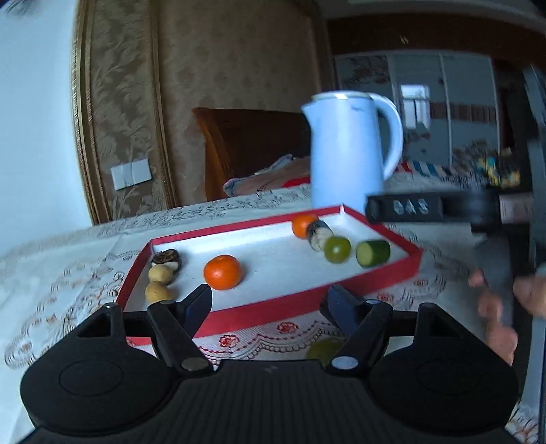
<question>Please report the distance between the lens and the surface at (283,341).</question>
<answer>201 millimetres</answer>
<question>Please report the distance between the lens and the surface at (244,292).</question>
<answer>273 millimetres</answer>
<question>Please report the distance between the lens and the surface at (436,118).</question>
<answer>2704 millimetres</answer>
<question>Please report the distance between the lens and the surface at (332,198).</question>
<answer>458 millimetres</answer>
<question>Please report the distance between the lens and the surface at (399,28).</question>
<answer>2397 millimetres</answer>
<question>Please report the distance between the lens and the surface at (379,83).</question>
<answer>2955 millimetres</answer>
